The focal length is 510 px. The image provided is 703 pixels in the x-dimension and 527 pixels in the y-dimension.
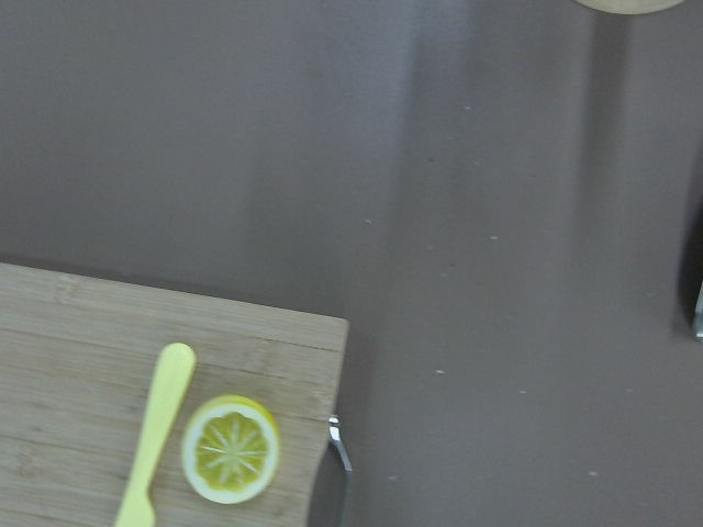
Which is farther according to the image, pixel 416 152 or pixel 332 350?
pixel 416 152

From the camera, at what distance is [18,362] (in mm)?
329

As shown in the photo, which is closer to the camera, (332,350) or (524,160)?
(332,350)

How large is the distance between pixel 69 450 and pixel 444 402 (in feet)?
0.795

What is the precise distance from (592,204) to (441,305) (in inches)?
4.83

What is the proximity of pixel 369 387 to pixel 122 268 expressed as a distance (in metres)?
0.187

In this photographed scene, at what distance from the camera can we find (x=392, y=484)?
0.331 meters

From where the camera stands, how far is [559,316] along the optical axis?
0.336m

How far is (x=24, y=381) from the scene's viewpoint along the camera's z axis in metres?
0.328

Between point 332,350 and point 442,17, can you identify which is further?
point 442,17

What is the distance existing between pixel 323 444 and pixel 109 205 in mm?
218

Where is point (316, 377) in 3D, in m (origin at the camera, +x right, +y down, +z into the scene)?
(-0.023, 0.073, 0.321)

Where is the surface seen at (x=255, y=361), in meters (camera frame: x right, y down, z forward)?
(-0.062, 0.064, 0.324)

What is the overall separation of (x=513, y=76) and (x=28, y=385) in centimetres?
38.3

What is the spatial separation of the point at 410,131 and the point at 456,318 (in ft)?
0.432

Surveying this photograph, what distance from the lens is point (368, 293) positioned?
34.1 cm

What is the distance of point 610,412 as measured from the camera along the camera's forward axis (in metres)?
0.330

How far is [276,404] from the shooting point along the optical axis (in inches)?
12.63

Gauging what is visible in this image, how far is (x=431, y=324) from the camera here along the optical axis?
0.338m

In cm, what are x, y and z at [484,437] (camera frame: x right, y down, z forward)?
(8.6, 11.5, 33.1)

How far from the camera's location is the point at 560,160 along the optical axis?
13.56 inches
